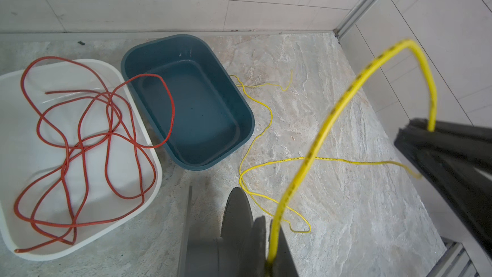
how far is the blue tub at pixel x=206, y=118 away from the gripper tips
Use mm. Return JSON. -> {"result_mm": 337}
